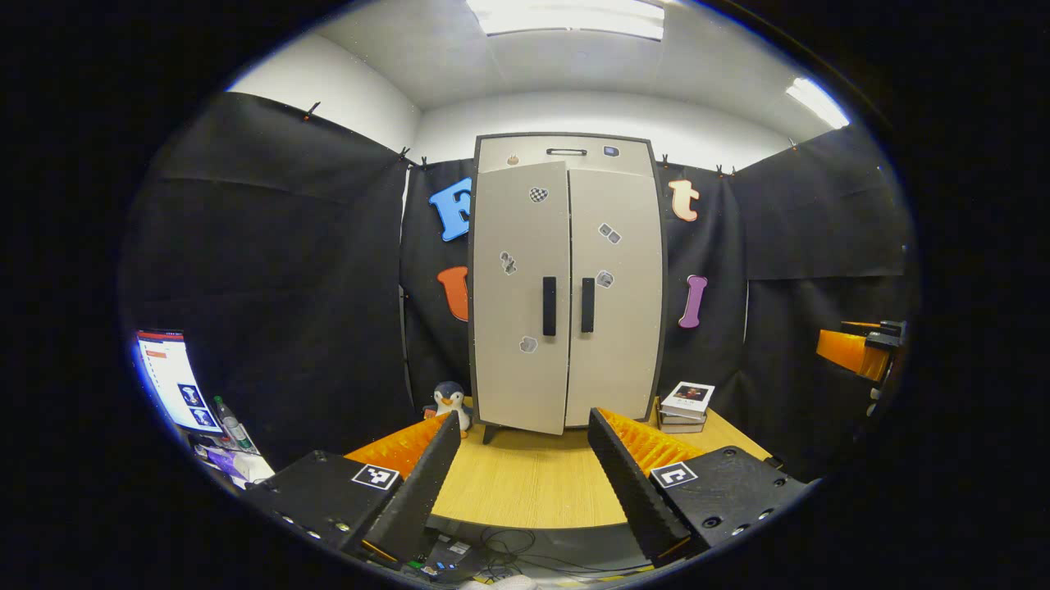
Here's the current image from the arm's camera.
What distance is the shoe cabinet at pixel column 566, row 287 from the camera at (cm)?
About 43.8 centimeters
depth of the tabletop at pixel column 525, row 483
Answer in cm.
About 45.1 centimeters
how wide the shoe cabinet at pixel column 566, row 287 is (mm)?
About 374 millimeters
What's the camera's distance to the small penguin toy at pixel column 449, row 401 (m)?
About 0.616 meters
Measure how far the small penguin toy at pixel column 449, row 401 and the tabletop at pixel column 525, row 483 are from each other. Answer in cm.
About 30.8 centimeters
